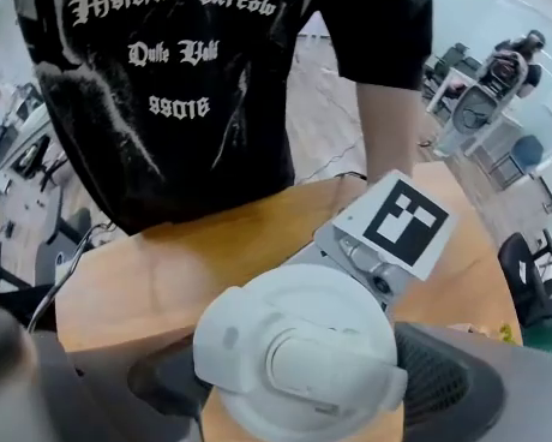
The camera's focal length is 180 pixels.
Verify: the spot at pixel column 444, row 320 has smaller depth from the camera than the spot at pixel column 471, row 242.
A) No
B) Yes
B

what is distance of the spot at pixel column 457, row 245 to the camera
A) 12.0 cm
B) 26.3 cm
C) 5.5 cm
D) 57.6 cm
B

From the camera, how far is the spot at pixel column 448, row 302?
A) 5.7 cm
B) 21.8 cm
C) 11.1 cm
B

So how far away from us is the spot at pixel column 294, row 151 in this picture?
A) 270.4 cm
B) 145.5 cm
B

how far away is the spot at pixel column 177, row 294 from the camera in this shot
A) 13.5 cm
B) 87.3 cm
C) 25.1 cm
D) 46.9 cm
C

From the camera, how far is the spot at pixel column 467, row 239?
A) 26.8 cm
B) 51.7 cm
A

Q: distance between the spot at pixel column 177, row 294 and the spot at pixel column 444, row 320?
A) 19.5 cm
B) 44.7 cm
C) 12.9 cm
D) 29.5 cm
B

